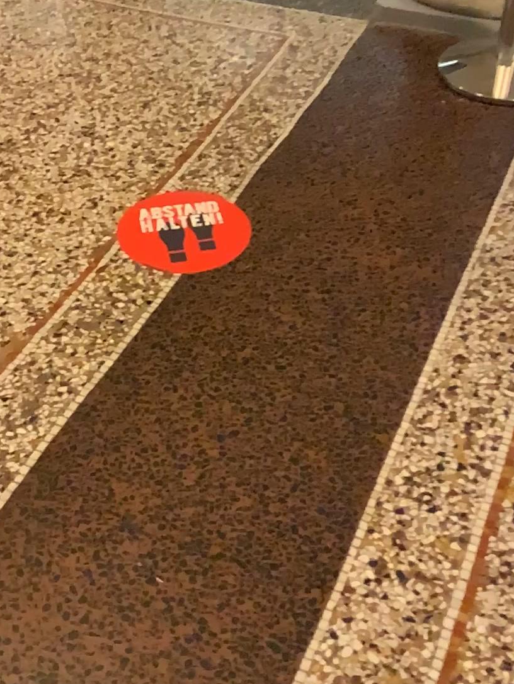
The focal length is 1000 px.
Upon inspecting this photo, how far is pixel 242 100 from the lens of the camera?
261 cm

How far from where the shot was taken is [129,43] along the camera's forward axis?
112 inches

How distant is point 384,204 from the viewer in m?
2.27

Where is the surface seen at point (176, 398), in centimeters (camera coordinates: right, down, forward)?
(-15, 10, 183)

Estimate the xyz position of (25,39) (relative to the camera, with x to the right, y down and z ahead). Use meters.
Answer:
(-0.68, -0.89, 2.85)

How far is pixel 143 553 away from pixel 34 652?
0.73ft

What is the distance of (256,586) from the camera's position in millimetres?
1549

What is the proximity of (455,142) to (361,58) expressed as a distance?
1.55 feet

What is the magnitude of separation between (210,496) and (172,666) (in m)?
0.30

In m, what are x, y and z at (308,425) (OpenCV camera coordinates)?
(0.09, 0.15, 1.79)

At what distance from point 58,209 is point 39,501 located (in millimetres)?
823

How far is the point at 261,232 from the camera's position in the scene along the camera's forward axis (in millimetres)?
2195

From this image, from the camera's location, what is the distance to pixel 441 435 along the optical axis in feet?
5.84

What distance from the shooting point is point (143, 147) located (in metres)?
2.44

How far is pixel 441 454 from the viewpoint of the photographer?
1749 millimetres

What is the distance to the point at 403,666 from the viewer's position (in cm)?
146
